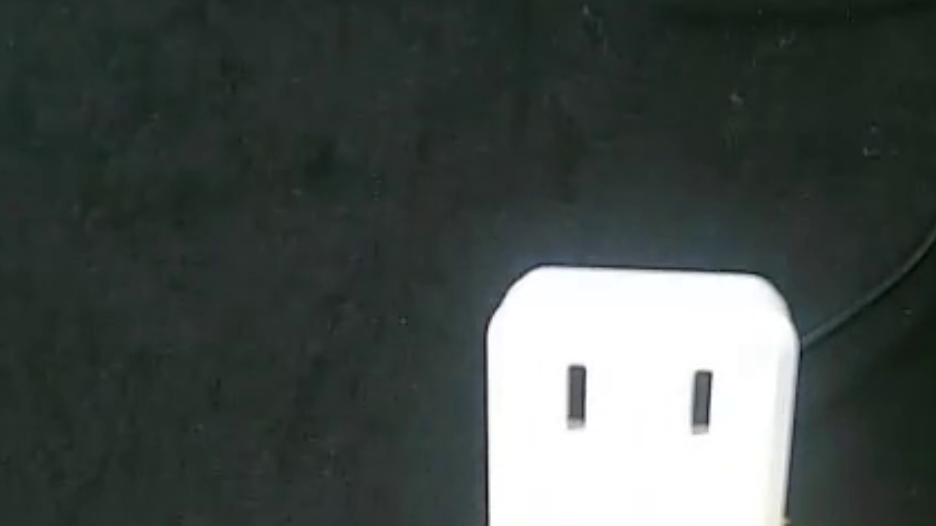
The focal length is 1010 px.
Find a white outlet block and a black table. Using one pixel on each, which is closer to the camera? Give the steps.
White outlet block: pixel (645, 482), depth: about 10.7 cm
Black table: pixel (190, 170), depth: about 26.0 cm
Compare the depths: 10.7 < 26.0
Answer: white outlet block
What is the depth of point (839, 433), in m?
0.208
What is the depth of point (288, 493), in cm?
23.0
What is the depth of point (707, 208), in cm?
22.7
